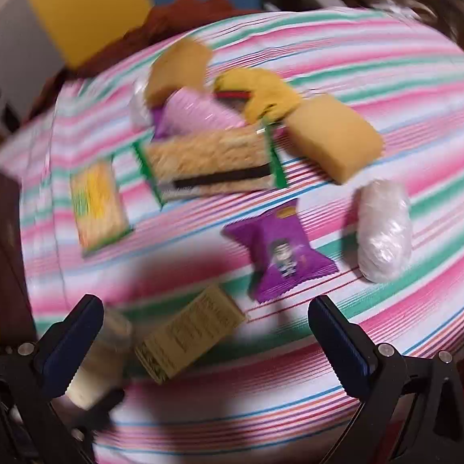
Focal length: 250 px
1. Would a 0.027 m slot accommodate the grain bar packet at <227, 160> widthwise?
No
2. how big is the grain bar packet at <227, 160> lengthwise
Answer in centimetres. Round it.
About 10 cm
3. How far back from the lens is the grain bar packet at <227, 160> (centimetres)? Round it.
About 17 cm
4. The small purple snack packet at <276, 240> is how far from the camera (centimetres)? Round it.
About 15 cm
